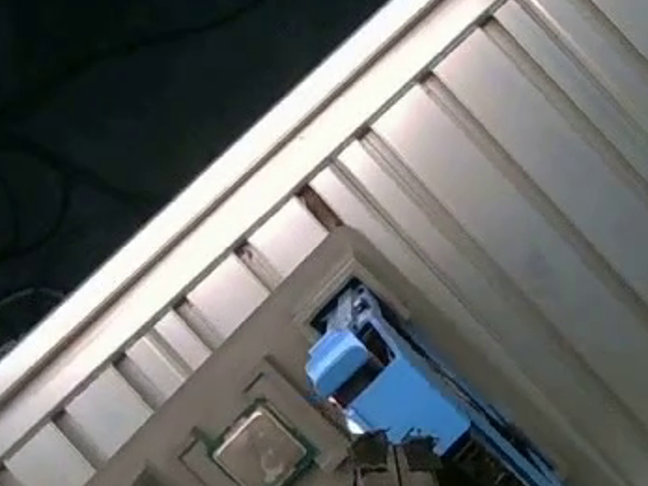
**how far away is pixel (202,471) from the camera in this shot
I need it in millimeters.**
Pixel (202,471) sits about 340 mm away.

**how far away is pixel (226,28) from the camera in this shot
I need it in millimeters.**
Pixel (226,28) sits about 1129 mm away.

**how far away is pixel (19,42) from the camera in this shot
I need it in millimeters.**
Pixel (19,42) sits about 1132 mm away.

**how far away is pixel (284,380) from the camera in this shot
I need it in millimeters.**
Pixel (284,380) sits about 337 mm away.

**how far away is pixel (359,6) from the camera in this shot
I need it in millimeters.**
Pixel (359,6) sits about 1129 mm away.

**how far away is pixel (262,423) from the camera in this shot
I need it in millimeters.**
Pixel (262,423) sits about 334 mm away.

